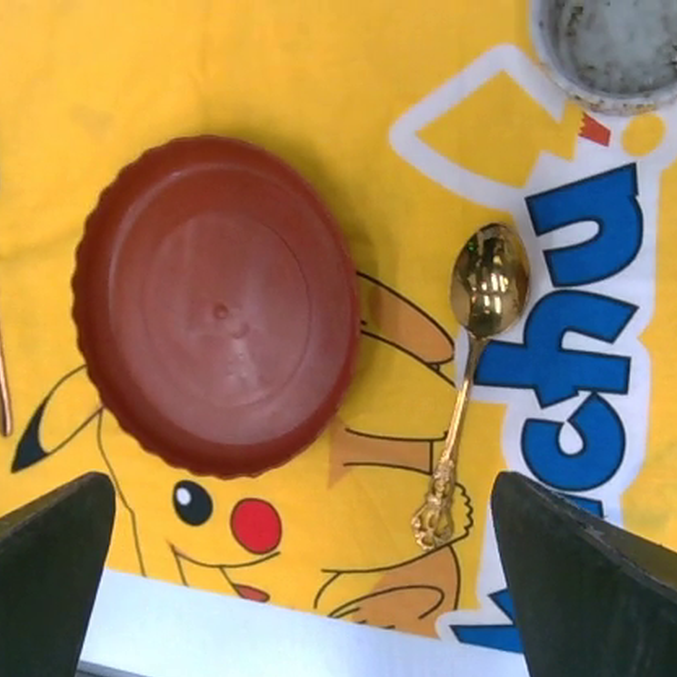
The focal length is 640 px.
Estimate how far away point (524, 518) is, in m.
0.129
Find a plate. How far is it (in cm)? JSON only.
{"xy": [217, 316], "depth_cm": 34.5}
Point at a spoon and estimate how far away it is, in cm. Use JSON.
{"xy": [492, 269], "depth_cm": 26.4}
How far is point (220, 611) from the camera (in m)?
0.394
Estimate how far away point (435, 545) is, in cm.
32.5
